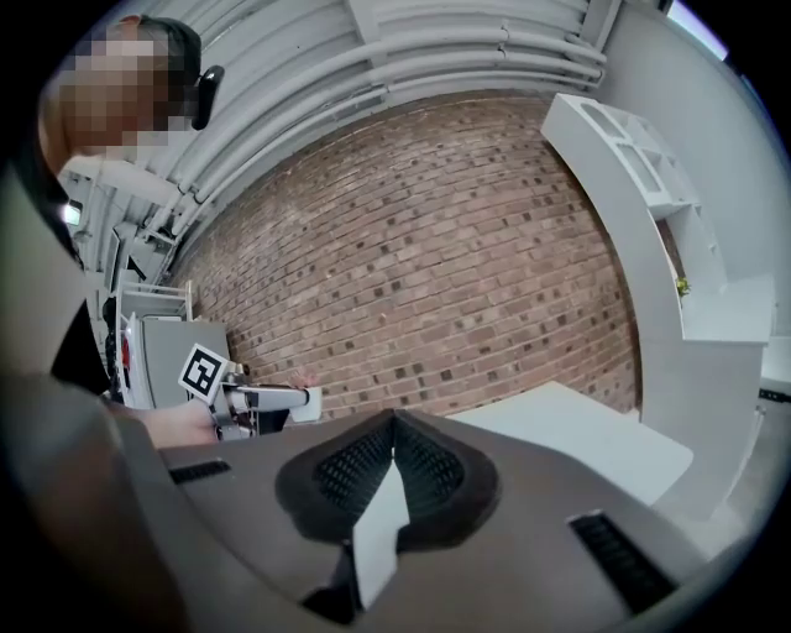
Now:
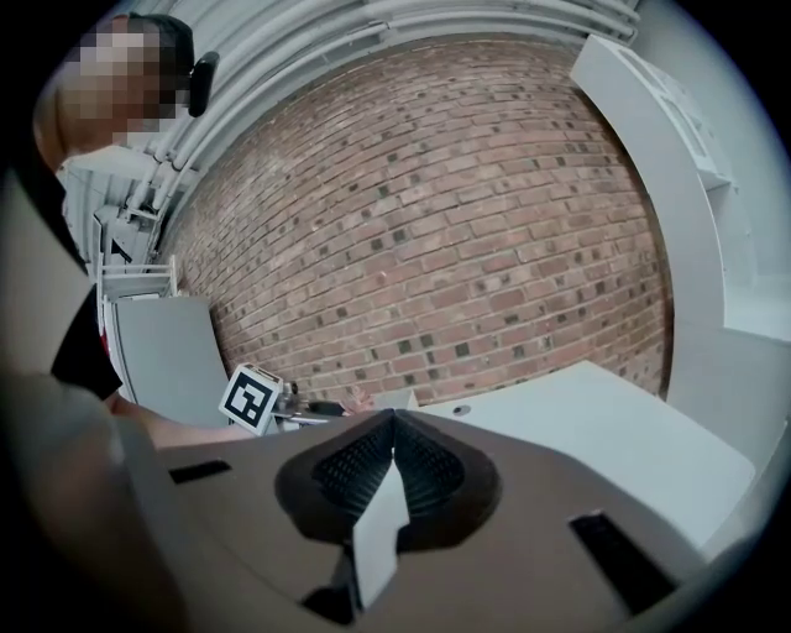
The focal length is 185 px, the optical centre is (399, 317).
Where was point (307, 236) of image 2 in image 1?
[321, 282]
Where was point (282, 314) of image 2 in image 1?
[297, 344]
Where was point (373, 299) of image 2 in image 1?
[375, 335]
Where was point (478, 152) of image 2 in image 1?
[458, 216]
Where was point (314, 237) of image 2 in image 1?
[327, 283]
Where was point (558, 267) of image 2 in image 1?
[522, 307]
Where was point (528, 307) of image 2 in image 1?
[498, 340]
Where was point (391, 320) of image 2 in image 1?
[389, 352]
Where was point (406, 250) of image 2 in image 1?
[401, 297]
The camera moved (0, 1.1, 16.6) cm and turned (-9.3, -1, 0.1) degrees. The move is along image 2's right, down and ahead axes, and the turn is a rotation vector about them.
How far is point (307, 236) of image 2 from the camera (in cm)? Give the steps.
Same point in image 1: (321, 282)
Lens distortion: too large to triangulate
Depth by eye ≈ 63.6 cm
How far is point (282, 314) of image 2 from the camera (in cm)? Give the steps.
Same point in image 1: (297, 344)
Lens distortion: too large to triangulate
Depth by eye ≈ 70.2 cm
